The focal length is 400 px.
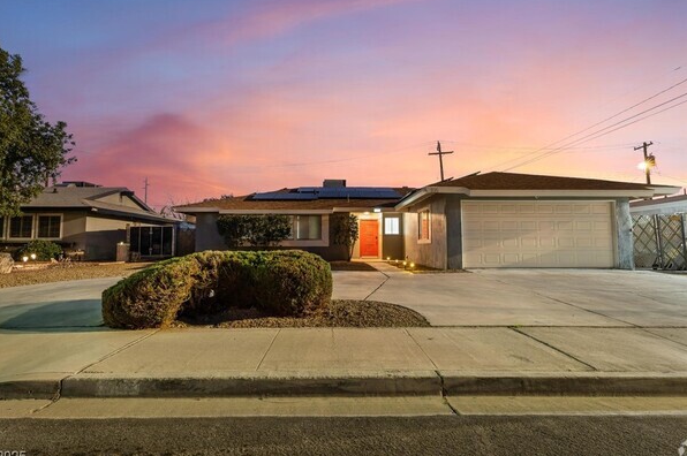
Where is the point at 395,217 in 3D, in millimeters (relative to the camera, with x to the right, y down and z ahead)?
(2804, -593, 21696)

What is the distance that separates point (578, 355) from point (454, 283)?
6006mm

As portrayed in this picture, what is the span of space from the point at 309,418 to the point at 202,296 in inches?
163

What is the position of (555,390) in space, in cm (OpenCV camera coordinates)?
(217, 167, 421)

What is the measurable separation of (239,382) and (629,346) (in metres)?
5.01

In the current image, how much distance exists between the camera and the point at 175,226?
23.8 m

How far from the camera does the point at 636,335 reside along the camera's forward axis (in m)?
5.94

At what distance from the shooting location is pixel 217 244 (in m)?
19.1

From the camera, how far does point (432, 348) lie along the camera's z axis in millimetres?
5223

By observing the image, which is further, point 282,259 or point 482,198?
point 482,198

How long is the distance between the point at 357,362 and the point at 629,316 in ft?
18.2

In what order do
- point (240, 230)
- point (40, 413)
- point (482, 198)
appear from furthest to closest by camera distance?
point (240, 230) → point (482, 198) → point (40, 413)

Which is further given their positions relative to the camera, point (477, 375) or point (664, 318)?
point (664, 318)

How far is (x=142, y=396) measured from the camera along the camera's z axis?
4113 mm

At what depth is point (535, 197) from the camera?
14913mm

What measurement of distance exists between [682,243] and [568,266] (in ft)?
14.2

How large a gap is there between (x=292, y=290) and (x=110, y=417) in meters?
3.36

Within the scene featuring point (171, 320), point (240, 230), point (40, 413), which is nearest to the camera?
point (40, 413)

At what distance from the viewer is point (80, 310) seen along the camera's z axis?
26.1 ft

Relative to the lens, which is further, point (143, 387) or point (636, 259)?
point (636, 259)

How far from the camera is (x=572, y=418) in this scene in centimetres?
364

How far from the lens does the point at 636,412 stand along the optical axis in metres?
3.79

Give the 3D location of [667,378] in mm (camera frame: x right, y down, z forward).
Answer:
(3382, 1567, 4300)
